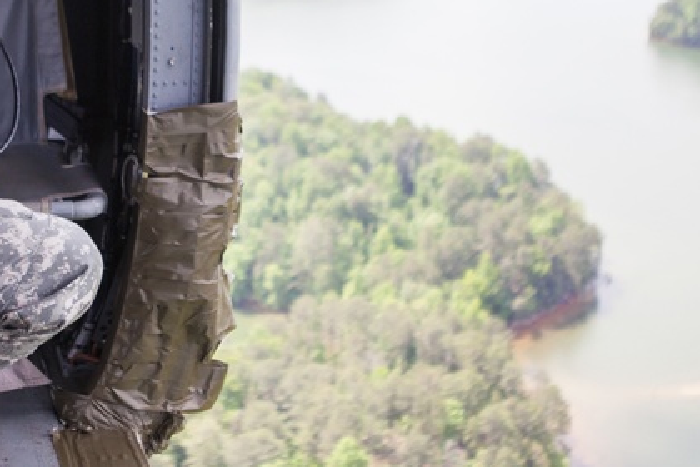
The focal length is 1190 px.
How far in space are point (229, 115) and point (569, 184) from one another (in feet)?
85.4

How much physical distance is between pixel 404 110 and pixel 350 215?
788cm

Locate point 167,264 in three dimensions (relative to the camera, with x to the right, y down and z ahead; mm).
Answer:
(-345, 59, 2231)

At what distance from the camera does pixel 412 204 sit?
27.1m

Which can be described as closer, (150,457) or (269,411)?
(150,457)

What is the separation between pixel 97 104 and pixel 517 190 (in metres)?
24.3

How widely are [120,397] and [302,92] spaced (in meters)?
31.2

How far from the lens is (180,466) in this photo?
74.0 ft

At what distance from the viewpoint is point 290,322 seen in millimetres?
25072

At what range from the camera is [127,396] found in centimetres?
231

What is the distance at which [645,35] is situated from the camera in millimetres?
30318

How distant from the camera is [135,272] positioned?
223 cm

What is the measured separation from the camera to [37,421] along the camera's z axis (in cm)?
234

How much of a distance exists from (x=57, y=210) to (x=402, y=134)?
28.2 m

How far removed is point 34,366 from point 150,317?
40 centimetres

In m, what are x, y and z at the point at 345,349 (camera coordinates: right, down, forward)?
(-0.11, 2.25, 23.60)

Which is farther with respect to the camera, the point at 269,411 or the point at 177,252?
the point at 269,411

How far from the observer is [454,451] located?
20880 mm

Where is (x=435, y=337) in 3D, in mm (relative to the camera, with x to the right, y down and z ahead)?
(1569, 1939, 22843)

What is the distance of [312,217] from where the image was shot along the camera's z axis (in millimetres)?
25396
